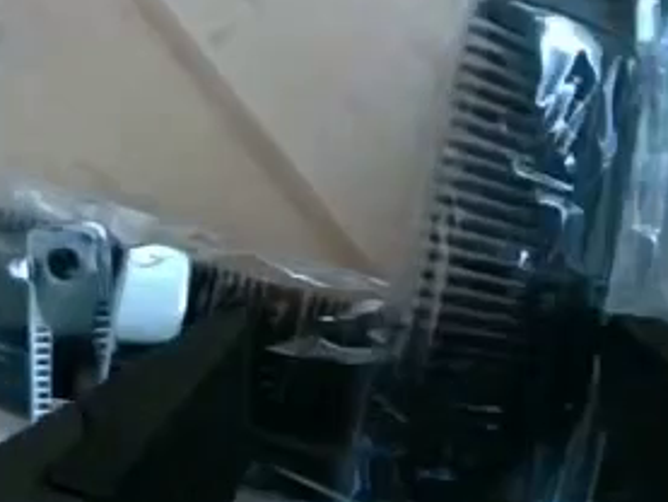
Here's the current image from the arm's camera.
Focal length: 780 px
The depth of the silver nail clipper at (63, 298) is 11.0 cm.
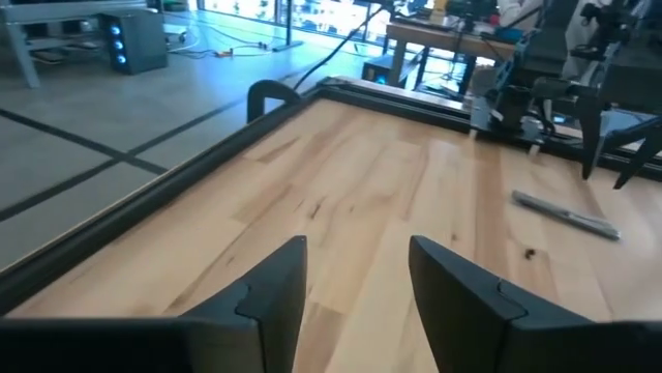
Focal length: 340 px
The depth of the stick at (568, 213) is 43.0 cm.
